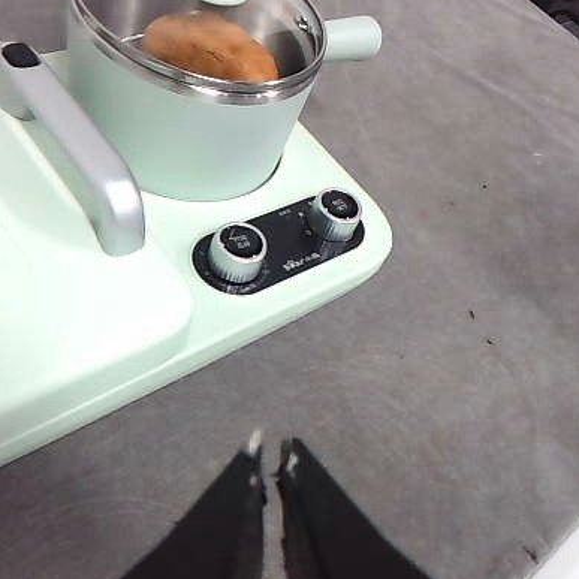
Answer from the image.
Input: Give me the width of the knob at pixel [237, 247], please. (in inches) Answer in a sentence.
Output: That'd be about 1.3 inches.
